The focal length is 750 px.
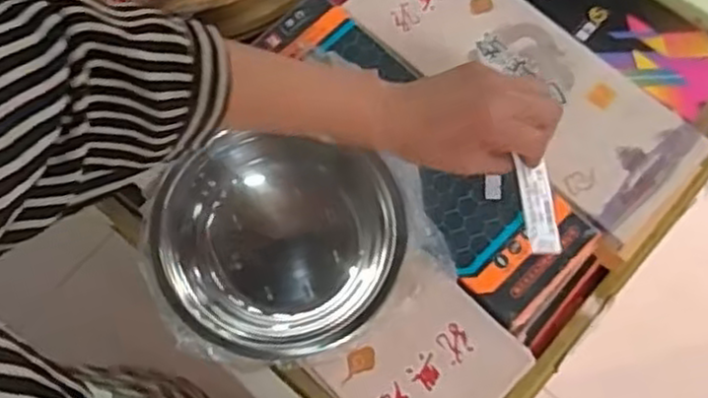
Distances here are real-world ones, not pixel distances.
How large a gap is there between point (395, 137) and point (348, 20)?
0.23m

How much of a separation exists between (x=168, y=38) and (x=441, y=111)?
0.587ft

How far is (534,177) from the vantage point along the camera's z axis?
1.734ft

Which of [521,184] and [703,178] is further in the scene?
[703,178]

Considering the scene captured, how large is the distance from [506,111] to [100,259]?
105.1cm

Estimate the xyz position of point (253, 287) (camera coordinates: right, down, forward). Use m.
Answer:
(-0.079, 0.070, 0.590)

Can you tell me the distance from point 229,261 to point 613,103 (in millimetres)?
359

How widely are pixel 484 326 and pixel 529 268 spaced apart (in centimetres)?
6.1

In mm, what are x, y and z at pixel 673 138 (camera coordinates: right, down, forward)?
(276, -52, 643)

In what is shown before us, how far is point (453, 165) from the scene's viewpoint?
516 mm

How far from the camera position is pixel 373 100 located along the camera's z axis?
49.3cm

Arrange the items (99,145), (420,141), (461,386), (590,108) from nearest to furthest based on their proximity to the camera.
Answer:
(99,145), (420,141), (461,386), (590,108)

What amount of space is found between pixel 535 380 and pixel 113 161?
0.46 metres

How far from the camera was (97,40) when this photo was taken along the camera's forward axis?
39.1 centimetres

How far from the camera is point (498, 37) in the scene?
686 millimetres

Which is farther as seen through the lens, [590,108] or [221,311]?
[590,108]

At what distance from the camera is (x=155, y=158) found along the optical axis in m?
0.45

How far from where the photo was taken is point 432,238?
1.930ft

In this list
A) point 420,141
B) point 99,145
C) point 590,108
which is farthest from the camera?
point 590,108

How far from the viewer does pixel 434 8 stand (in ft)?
2.30

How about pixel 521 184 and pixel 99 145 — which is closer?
pixel 99 145

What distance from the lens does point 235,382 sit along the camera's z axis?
4.509 feet

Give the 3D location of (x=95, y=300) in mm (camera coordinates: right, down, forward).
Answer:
(-464, 183, 1338)
